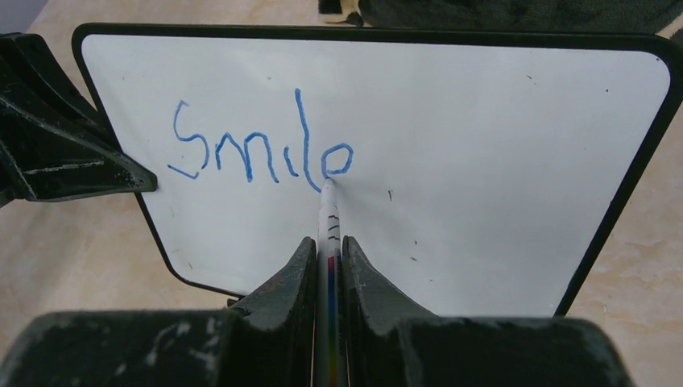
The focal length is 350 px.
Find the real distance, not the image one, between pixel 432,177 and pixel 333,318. About 0.103 m, straight-line.
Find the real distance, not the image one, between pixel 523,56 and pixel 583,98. About 0.030 m, straight-line.
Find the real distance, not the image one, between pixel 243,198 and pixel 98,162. About 0.104 m, straight-line.
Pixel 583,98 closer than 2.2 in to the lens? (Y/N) N
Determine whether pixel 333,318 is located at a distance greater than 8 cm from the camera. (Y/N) Y
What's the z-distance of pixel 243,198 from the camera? Its depth is about 0.229 m.
